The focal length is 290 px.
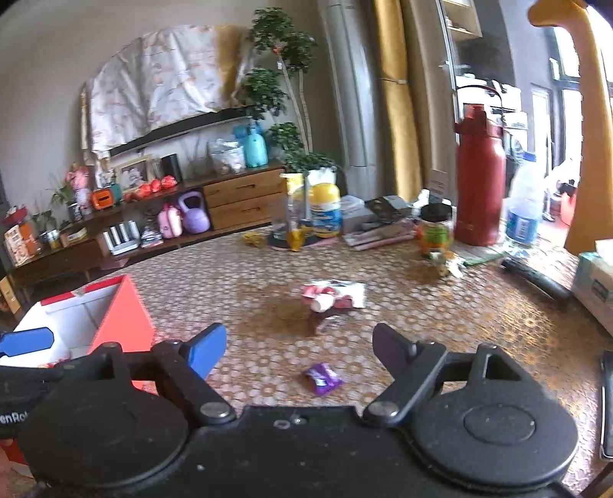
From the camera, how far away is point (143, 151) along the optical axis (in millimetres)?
1661

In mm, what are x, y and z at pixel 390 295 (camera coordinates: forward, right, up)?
(390, 126, -48)

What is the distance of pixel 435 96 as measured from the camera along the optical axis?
47.65 inches

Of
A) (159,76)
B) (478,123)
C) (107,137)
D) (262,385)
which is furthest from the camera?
(107,137)

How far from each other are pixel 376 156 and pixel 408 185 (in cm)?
25.8

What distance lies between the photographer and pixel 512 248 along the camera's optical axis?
40.9 cm

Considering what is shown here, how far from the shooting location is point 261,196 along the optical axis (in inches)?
64.36

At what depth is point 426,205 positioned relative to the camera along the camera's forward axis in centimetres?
45.3

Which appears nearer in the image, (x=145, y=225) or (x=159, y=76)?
(x=159, y=76)

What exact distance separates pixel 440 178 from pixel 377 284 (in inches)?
11.37

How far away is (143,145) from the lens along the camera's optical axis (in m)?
1.611

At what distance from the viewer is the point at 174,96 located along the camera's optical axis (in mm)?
1416

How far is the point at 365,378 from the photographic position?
27.4 centimetres

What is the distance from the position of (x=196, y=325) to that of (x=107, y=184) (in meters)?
1.786

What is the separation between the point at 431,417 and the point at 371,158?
168.8 centimetres

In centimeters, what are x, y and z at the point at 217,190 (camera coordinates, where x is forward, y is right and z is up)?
(157.4, -48.5, 40.6)

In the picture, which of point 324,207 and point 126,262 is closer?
point 324,207

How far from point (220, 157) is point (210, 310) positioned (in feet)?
4.457

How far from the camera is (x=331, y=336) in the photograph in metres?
0.342

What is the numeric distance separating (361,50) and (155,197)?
1.474 metres

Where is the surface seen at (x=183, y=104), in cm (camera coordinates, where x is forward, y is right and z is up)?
(145.6, -72.0, 96.0)

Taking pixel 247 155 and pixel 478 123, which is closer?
pixel 478 123

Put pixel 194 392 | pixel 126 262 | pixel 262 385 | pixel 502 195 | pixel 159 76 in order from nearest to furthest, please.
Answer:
pixel 194 392 < pixel 262 385 < pixel 502 195 < pixel 159 76 < pixel 126 262
